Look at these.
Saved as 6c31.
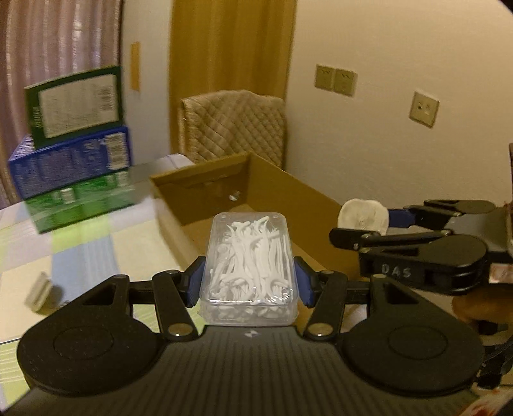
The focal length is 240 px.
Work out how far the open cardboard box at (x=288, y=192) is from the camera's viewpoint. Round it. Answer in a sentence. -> The open cardboard box at (x=288, y=192) sits 42 cm from the camera.
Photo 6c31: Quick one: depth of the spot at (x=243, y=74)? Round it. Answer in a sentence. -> From the lens, the spot at (x=243, y=74) is about 75 cm away.
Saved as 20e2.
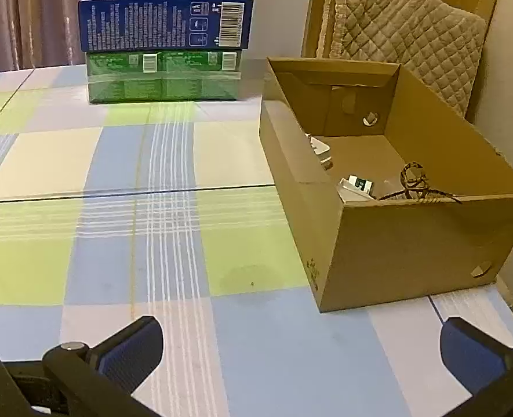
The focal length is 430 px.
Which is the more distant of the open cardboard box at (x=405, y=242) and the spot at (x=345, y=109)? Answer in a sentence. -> Looking at the open cardboard box at (x=405, y=242) and the spot at (x=345, y=109), the one further back is the spot at (x=345, y=109).
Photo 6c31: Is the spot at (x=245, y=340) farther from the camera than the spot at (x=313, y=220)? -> no
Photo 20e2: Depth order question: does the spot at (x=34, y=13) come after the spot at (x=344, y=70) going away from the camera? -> yes
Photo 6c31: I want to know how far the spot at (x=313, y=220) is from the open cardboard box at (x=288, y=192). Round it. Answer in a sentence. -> Between the spot at (x=313, y=220) and the open cardboard box at (x=288, y=192), the distance is 7 cm.
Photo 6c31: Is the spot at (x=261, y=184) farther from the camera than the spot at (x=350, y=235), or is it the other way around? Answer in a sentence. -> Of the spot at (x=261, y=184) and the spot at (x=350, y=235), the more remote from the camera is the spot at (x=261, y=184).
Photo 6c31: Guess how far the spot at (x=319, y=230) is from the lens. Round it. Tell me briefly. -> The spot at (x=319, y=230) is at a depth of 39 cm.
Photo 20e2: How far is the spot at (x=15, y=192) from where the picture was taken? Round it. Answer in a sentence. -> The distance from the camera to the spot at (x=15, y=192) is 51 cm.
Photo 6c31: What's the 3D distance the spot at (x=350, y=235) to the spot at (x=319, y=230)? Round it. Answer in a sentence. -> A string stretched from the spot at (x=350, y=235) to the spot at (x=319, y=230) would measure 20 cm.
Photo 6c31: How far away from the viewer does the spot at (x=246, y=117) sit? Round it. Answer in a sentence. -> The spot at (x=246, y=117) appears at a camera distance of 79 cm.
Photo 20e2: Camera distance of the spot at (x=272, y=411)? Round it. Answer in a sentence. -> The z-distance from the camera to the spot at (x=272, y=411) is 32 cm.
